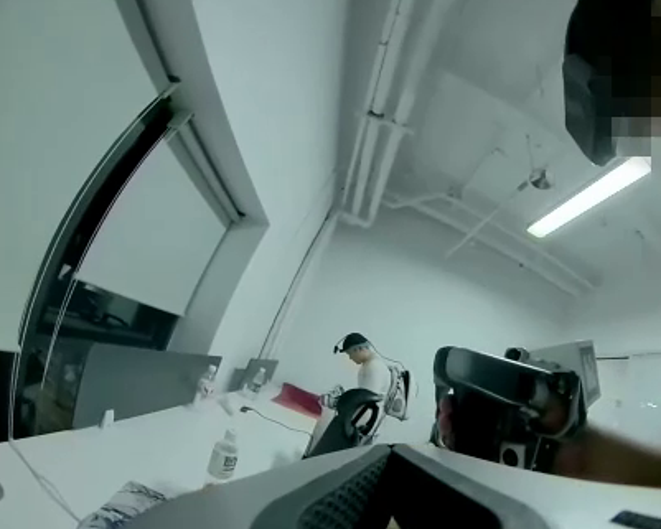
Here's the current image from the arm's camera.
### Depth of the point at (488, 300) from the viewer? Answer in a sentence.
The depth is 260 centimeters.

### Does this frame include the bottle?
yep

